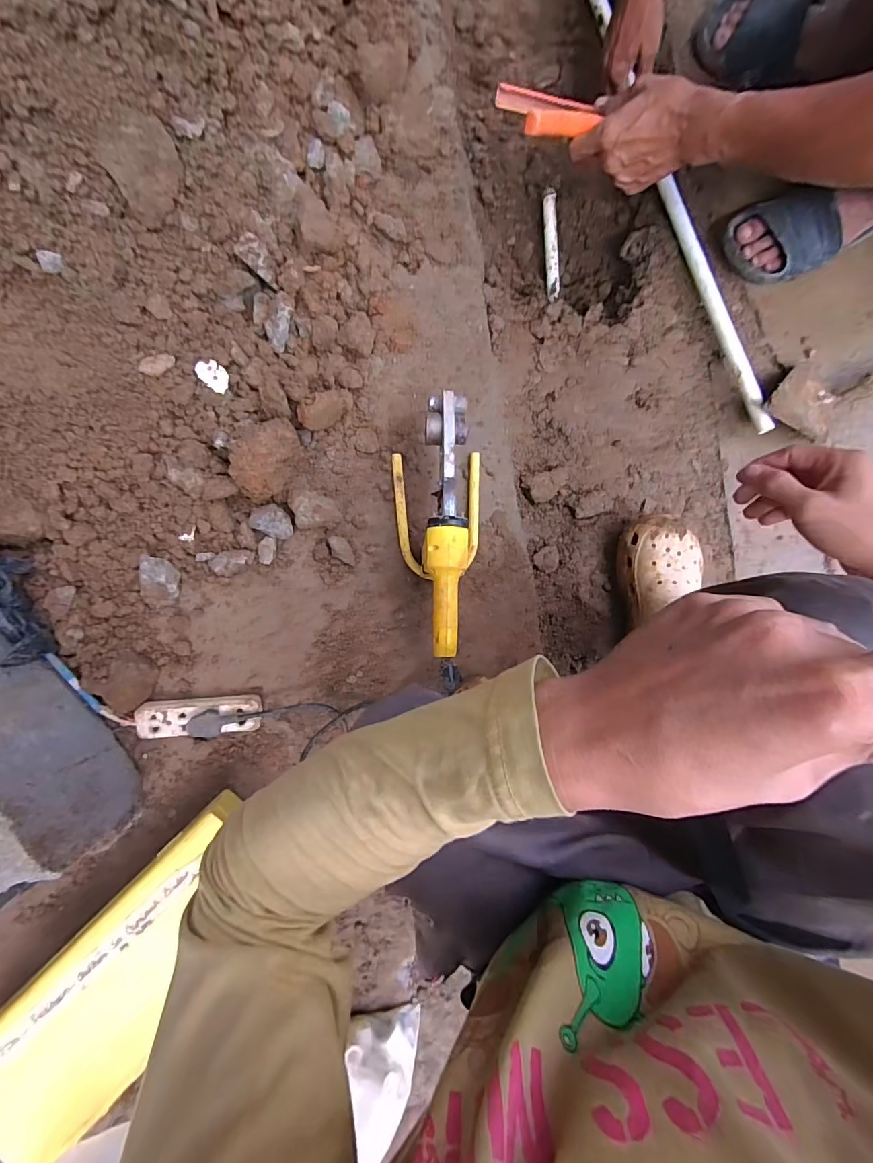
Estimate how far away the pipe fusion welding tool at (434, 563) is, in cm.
56.9
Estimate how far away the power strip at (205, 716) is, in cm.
57.3
